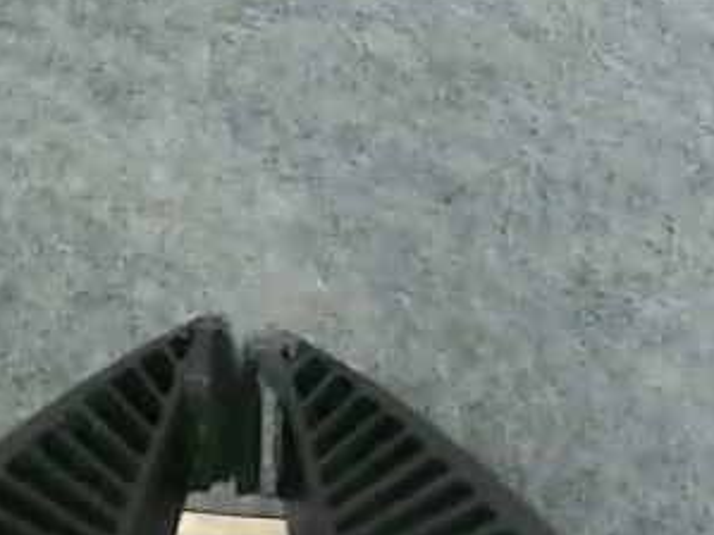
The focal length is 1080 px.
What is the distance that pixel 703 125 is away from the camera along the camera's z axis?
312mm

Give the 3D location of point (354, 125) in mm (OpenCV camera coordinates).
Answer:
(0, -36, 273)

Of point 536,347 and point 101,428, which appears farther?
point 536,347

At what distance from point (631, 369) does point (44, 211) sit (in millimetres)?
142

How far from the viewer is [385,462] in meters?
0.109

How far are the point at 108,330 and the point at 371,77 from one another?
100 millimetres

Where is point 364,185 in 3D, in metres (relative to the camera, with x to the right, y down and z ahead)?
(0.002, -0.020, 0.266)

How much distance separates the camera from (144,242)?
241 millimetres

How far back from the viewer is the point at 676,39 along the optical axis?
0.325 meters

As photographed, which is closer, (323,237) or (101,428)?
(101,428)

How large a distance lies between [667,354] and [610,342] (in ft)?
0.050

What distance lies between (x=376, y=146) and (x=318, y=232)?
3.1 cm

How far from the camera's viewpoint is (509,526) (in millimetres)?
99

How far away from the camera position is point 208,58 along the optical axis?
0.270 meters

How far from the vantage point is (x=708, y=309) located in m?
0.281

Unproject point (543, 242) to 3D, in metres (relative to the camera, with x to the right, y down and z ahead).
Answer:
(0.046, -0.006, 0.275)

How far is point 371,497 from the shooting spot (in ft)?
0.339

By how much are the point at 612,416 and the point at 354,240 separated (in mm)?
71

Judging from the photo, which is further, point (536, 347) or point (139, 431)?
point (536, 347)

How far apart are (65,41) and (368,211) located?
0.280ft

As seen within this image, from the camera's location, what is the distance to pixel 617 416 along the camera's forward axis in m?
0.258
